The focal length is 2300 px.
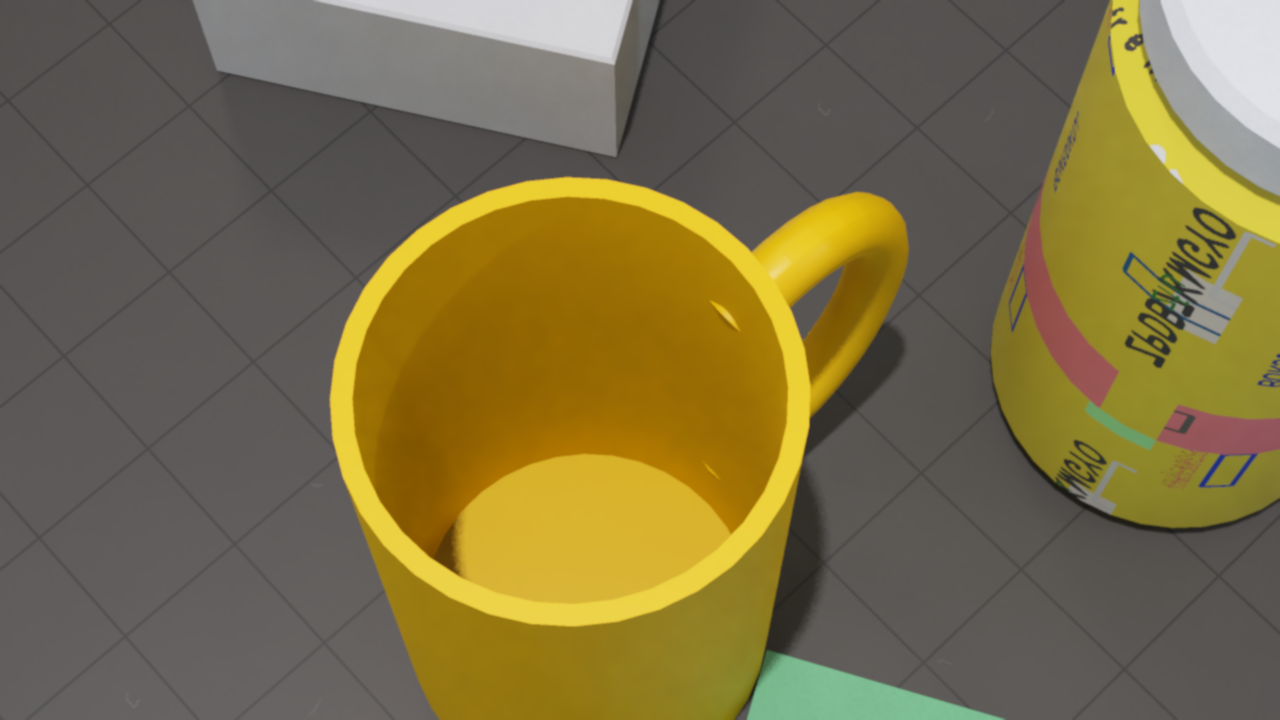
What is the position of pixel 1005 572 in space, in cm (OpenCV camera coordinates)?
(6.7, 3.9, 42.2)

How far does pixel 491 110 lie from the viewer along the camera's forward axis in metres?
0.447

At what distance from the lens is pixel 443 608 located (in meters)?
0.312

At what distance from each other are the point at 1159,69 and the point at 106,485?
0.710 ft

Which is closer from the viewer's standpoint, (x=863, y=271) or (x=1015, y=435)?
(x=863, y=271)

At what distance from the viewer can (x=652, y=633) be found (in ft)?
1.028

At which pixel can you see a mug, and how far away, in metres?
(595, 439), 0.419 metres

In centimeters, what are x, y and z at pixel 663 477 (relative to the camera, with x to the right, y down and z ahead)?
(0.4, 2.2, 42.5)

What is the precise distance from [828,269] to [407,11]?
118mm

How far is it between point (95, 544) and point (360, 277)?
71 mm

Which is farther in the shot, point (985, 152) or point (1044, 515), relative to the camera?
point (985, 152)

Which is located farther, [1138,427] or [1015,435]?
[1015,435]

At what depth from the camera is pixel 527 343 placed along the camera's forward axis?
373 millimetres

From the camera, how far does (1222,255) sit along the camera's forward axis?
1.051 ft

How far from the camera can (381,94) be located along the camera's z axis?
0.452m

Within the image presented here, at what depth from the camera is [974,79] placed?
1.511 feet

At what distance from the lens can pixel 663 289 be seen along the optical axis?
1.142ft

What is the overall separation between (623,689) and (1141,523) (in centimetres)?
12.6
